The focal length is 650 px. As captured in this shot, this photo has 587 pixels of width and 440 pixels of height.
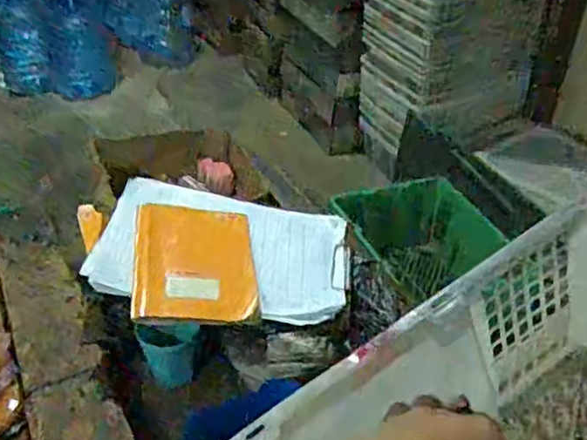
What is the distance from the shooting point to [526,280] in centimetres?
49.9

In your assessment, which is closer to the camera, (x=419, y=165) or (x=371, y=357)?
(x=371, y=357)

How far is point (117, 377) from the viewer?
31.59 inches

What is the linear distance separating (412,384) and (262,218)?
0.54 metres

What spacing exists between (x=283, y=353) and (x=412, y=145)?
149.2cm

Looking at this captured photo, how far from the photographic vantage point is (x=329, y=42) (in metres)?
2.23

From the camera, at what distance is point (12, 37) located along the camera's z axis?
1092 mm

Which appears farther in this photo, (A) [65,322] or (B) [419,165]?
(B) [419,165]

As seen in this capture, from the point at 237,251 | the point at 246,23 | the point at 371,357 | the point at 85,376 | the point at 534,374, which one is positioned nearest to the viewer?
the point at 371,357

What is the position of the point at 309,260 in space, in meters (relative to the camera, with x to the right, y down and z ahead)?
(0.022, 0.056, 0.911)

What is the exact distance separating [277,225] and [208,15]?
54.74 inches

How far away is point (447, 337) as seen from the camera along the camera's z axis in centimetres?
46.9

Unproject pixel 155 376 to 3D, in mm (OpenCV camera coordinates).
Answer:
(-171, 195, 798)

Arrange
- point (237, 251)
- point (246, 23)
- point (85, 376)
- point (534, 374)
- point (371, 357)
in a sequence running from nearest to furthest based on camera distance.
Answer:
point (371, 357) → point (534, 374) → point (85, 376) → point (237, 251) → point (246, 23)

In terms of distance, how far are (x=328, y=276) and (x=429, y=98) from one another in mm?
1305

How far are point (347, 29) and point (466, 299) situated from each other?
1.86 m

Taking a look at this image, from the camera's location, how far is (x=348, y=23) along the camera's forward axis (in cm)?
218.0

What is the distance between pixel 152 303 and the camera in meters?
0.77

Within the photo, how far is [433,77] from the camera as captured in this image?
2.02 meters

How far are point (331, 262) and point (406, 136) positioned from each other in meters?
1.35

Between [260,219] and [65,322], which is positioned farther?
[260,219]

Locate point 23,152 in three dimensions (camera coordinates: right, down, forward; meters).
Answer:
(-0.445, -0.110, 1.049)

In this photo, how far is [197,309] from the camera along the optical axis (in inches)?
31.10
